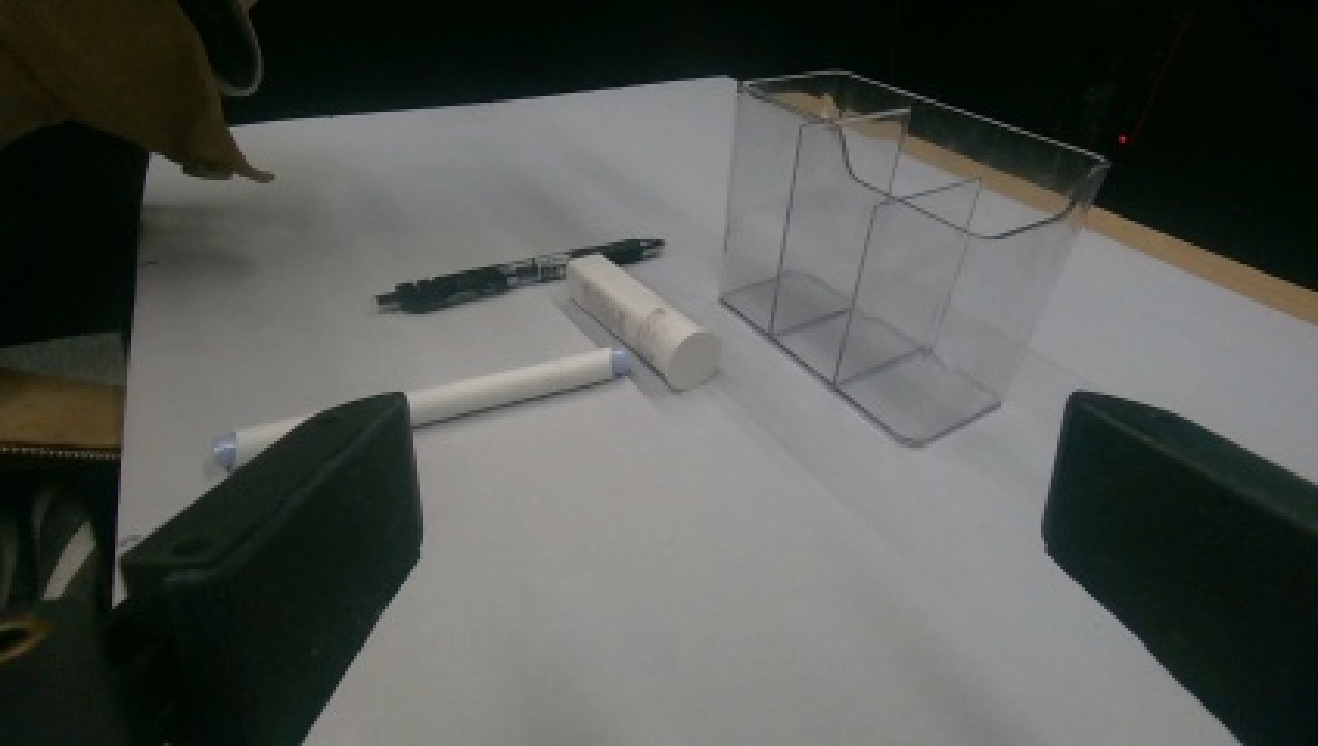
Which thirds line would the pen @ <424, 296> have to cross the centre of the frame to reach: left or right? right
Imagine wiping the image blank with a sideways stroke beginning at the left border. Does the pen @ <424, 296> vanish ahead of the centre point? yes
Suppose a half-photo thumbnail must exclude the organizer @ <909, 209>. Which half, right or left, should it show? left
